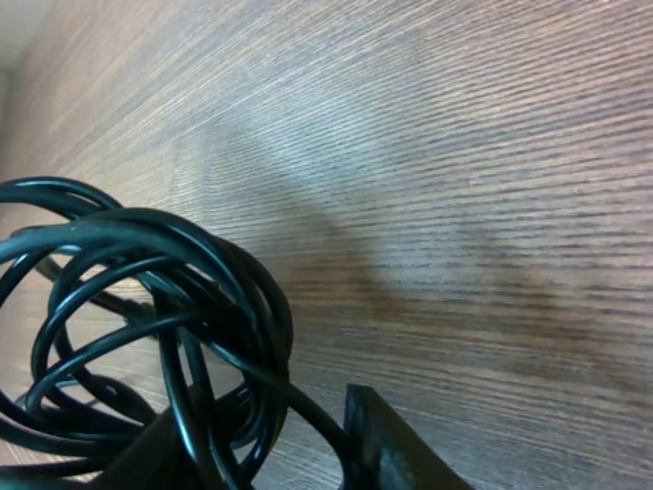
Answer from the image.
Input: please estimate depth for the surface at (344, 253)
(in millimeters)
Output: 172 mm.
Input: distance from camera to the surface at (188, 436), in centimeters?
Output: 7 cm.
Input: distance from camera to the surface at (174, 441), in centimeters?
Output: 7 cm.
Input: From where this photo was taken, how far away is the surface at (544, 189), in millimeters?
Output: 130 mm.
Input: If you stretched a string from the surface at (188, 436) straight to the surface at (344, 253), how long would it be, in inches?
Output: 4 in.
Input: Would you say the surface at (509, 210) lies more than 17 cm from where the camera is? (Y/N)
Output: N.
